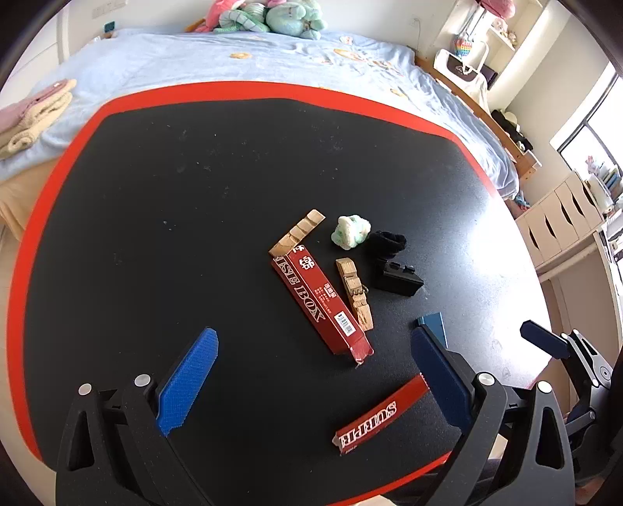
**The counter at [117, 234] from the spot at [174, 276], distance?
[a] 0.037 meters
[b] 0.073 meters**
b

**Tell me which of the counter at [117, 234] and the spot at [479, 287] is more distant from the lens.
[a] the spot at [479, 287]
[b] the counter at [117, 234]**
a

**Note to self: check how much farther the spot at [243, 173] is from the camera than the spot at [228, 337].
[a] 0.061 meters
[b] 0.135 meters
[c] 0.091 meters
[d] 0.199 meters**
a

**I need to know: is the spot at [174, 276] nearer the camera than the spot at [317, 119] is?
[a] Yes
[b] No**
a

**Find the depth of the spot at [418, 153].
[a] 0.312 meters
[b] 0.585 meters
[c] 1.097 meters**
a

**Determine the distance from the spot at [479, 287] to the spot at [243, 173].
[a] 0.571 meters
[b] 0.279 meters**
b

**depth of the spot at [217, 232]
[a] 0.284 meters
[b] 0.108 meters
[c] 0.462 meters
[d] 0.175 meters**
d

